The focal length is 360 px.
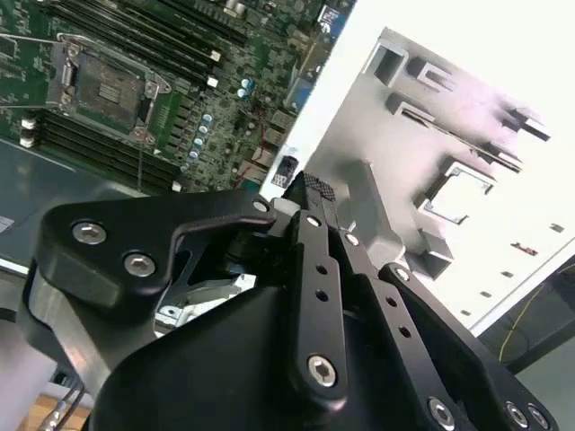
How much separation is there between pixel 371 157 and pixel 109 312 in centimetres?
33.1

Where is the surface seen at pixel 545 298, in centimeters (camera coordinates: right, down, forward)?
(113.0, 37.3, 153.1)

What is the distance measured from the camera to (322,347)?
0.070m

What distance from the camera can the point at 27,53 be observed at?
31.5cm

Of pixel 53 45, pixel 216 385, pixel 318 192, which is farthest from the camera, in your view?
pixel 53 45

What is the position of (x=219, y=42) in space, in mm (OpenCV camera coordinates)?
(-57, -146, 304)

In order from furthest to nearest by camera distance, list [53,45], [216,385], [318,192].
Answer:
[53,45]
[318,192]
[216,385]

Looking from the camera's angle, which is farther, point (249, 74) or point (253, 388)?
point (249, 74)

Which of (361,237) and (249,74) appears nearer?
(361,237)

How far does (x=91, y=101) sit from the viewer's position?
0.332 metres

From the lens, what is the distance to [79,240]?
0.071 meters

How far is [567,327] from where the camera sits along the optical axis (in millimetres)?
1608

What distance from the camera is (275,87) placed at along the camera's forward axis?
0.323m

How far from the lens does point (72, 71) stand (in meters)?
0.316

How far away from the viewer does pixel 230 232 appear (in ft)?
0.347

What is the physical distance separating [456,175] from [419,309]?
0.291 meters

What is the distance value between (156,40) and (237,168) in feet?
0.444

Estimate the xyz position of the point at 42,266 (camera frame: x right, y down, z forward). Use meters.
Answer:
(-0.049, 0.011, 0.071)

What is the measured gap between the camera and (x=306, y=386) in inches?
2.38

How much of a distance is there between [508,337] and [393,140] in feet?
5.727

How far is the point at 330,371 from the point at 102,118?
13.92 inches

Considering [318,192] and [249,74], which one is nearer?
[318,192]

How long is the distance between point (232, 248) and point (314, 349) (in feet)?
0.161
